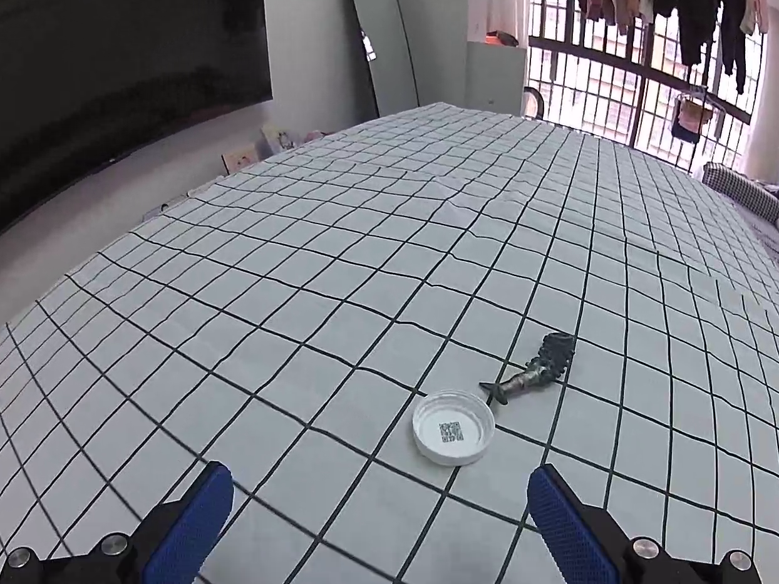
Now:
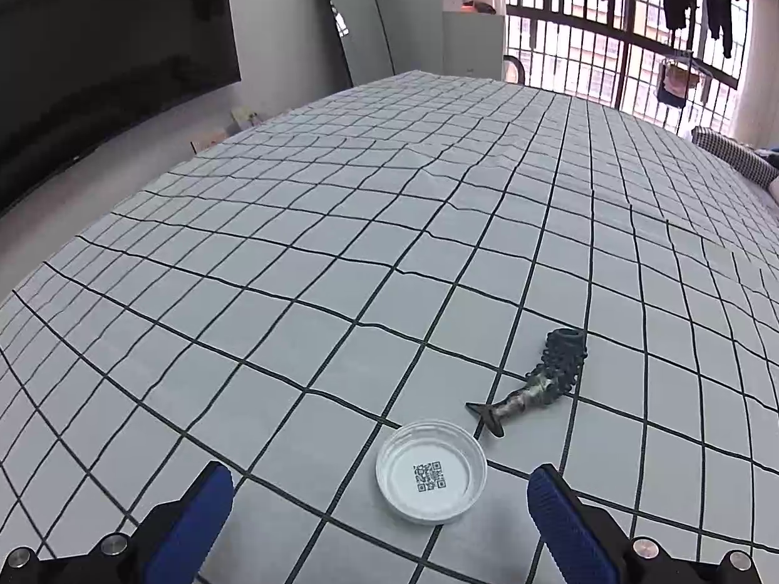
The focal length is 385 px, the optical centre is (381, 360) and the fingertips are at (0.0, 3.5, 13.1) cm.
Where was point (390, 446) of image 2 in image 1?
[422, 408]
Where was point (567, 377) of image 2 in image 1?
[557, 366]
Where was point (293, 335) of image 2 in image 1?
[344, 327]
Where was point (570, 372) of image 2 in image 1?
[560, 363]
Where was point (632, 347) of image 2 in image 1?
[614, 351]
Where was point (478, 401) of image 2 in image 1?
[488, 381]
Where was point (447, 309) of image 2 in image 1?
[466, 315]
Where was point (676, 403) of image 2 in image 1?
[649, 396]
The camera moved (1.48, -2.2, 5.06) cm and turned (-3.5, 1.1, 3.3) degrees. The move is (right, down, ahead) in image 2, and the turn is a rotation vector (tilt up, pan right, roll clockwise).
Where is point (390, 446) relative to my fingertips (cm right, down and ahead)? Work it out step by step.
In image 1: (422, 408)
Lens distortion: small
With the camera's turn undone = (422, 408) rotated by (3.5, -1.1, -3.3) degrees = (416, 382)
Shift in y = 382 - 446 = -64 px
Pixels from centre = 382 - 360 = 22 px
Depth = (focal length * move down - pixels from centre * move ahead) / shift = (385 * (-2.2) - 22 * 5.06) / (-64) = (-847 - 111.32) / (-64) = -958.32 / (-64) = 15.0 cm
Right of the camera = (x - centre x) * depth / focal length = (390 - 381) * 15.0 / 385 = 0.4 cm
Down from the camera = (y - centre y) * depth / focal length = (446 - 360) * 15.0 / 385 = 3.4 cm
From the fingertips = (right, down, depth) - fingertips = (0.4, 3.4, 15.0) - (0.0, 3.5, 13.1) = (0.4, -0.1, 1.9) cm
If I closed now, would that point be between the fingertips? no
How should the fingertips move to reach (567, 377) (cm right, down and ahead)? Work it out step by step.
In image 1: (557, 366)
Lens distortion: large, but it has little effect on this depth
With the camera's turn undone = (557, 366) rotated by (3.5, -1.1, -3.3) degrees = (548, 333)
Shift in y = 333 - 377 = -44 px
Pixels from centre = 333 - 360 = -27 px
Depth = (focal length * move down - pixels from centre * move ahead) / shift = (385 * (-2.2) - (-27) * 5.06) / (-44) = (-847 - (-136.62)) / (-44) = -710.38 / (-44) = 16.1 cm
Right of the camera: about 8.5 cm
Down from the camera: about 0.8 cm
From the fingertips = (right, down, depth) - fingertips = (8.5, 0.8, 16.1) - (0.0, 3.5, 13.1) = (8.5, -2.7, 3.0) cm
If I closed now, would that point be between the fingertips? no
